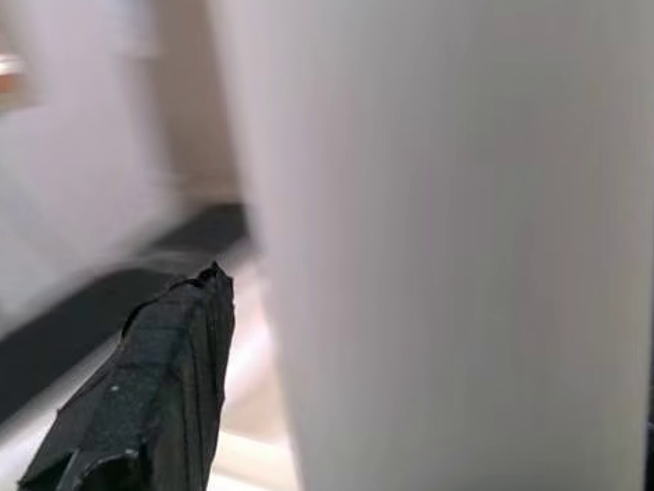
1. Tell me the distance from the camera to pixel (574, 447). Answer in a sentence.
In camera coordinates, pixel (574, 447) has a depth of 2.4 inches.
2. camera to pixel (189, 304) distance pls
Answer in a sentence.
The distance from the camera to pixel (189, 304) is 3.2 inches.
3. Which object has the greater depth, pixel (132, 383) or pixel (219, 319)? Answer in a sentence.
From the camera's viewpoint, the farther of pixel (132, 383) and pixel (219, 319) is pixel (219, 319).
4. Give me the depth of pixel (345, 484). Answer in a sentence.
The camera's distance to pixel (345, 484) comes out to 2.6 inches.
